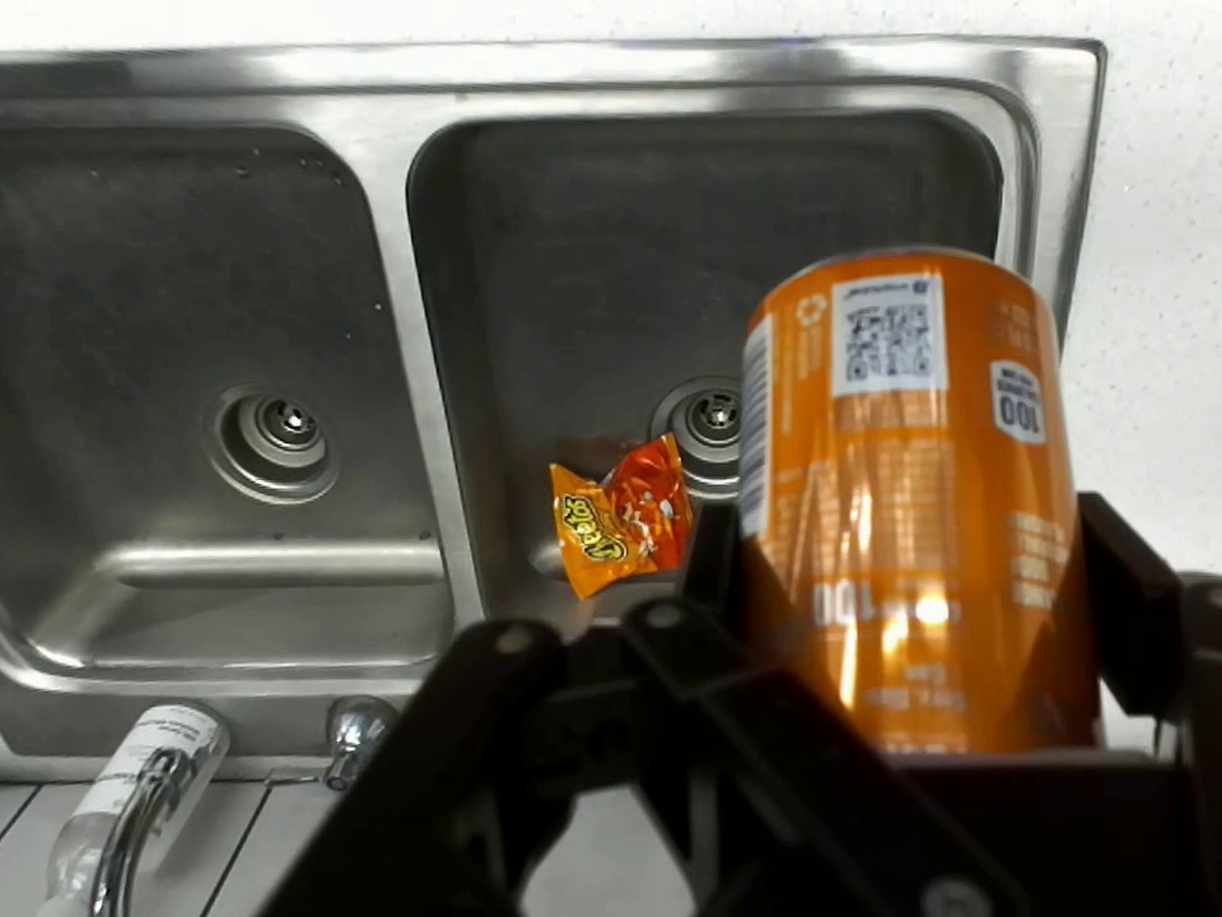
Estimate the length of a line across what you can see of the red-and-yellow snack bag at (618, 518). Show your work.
Actual span ≈ 11.3 cm
Endpoints: (558, 535), (688, 500)
Span in the image = √((688 - 558)² + (535 - 500)²) = 135 px
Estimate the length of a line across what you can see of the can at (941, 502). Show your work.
Actual span ≈ 5.2 cm
Endpoints: (741, 523), (1073, 489)
Span in the image = √((1073 - 741)² + (523 - 489)²) = 334 px
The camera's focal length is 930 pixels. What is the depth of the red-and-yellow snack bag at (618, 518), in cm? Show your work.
Depth = focal length · actual span / span in the image = 930 · 11.3 / 135 = 77.8 cm
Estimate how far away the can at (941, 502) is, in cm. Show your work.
Depth = focal length · actual span / span in the image = 930 · 5.2 / 334 = 14.5 cm
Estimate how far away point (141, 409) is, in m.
0.772
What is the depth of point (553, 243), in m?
0.693
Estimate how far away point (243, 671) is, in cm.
75.5
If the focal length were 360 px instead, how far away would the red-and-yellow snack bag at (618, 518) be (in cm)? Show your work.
Depth = focal length · actual span / span in the image = 360 · 11.3 / 135 = 30.1 cm
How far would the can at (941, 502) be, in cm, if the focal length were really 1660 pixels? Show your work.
Depth = focal length · actual span / span in the image = 1660 · 5.2 / 334 = 25.8 cm
